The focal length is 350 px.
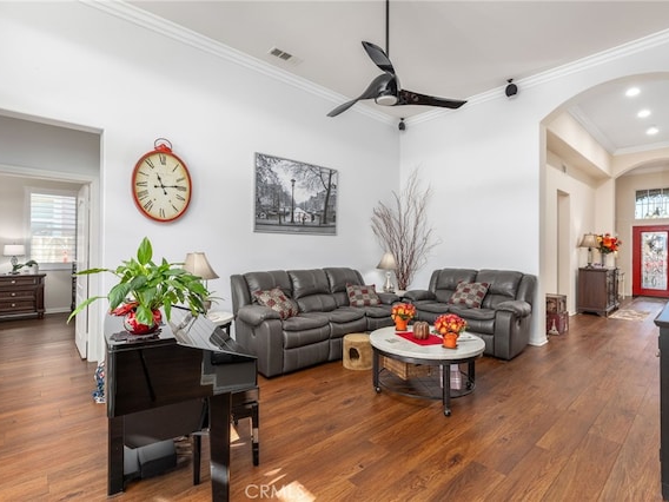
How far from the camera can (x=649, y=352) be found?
437 centimetres

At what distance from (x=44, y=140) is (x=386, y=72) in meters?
3.85

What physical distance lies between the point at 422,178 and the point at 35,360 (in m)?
5.97

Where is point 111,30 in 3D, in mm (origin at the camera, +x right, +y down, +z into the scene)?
(-2147, -2128, 3423)

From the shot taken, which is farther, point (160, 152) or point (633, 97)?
point (633, 97)

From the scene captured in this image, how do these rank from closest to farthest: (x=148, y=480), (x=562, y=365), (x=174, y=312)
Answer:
1. (x=148, y=480)
2. (x=174, y=312)
3. (x=562, y=365)

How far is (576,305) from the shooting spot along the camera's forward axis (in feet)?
23.4

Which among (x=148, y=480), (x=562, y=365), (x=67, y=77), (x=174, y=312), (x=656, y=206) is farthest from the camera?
(x=656, y=206)

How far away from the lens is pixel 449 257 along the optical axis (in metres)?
5.76

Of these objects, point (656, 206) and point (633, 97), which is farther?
point (656, 206)

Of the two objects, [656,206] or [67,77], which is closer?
[67,77]

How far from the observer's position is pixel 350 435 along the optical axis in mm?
2471

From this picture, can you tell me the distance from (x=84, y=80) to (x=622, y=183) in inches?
482

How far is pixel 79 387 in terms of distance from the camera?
11.0 ft

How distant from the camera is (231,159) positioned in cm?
432

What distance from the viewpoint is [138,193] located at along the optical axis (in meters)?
3.60

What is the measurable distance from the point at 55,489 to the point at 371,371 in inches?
104

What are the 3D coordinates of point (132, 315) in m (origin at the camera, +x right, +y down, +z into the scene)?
(-0.96, 0.30, 1.68)

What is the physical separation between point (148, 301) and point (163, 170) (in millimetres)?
2574

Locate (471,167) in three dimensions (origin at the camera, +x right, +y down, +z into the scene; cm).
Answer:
(217, -131, 548)

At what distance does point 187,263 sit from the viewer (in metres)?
3.53

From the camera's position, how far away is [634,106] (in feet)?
18.2

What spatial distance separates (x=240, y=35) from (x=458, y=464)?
450cm
